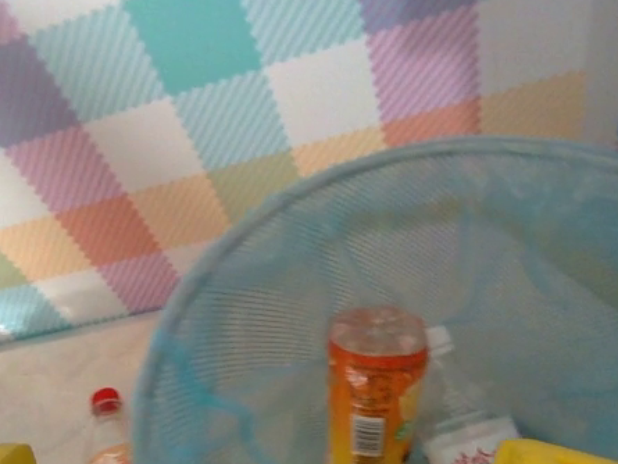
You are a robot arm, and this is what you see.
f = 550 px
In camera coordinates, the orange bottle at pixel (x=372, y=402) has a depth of 13 in.
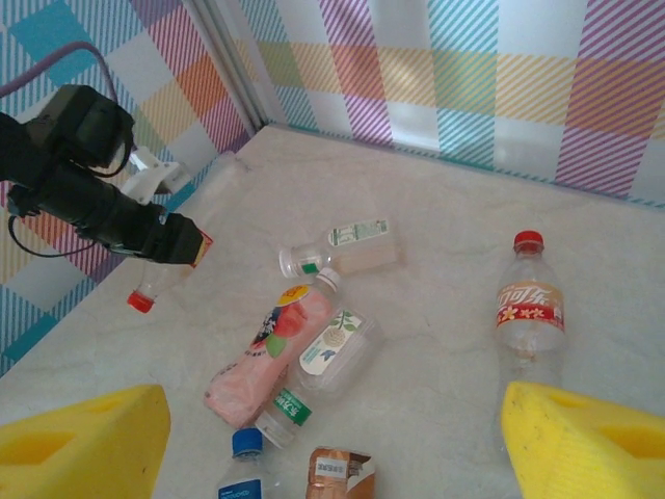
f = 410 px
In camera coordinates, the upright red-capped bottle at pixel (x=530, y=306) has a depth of 15 in.
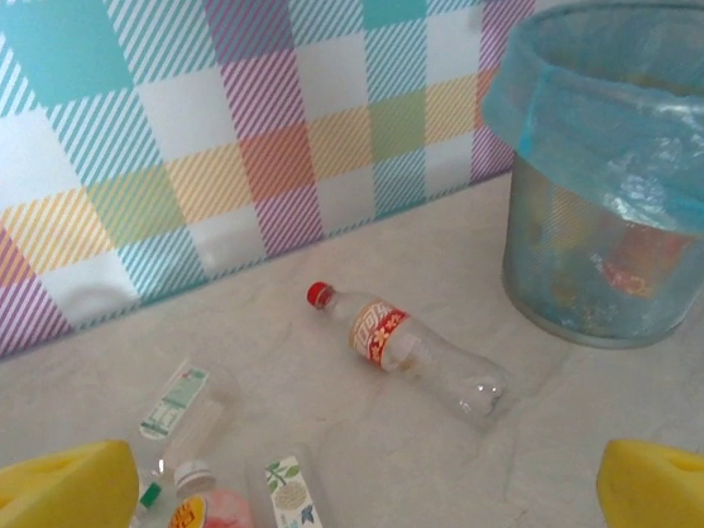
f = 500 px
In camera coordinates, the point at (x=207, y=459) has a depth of 18 in.
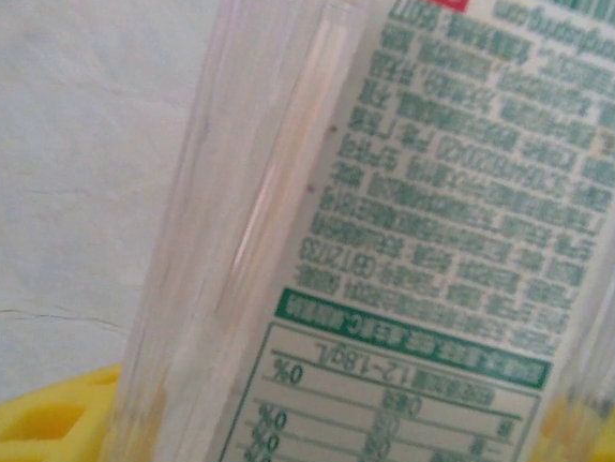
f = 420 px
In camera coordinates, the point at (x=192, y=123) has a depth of 8 in.
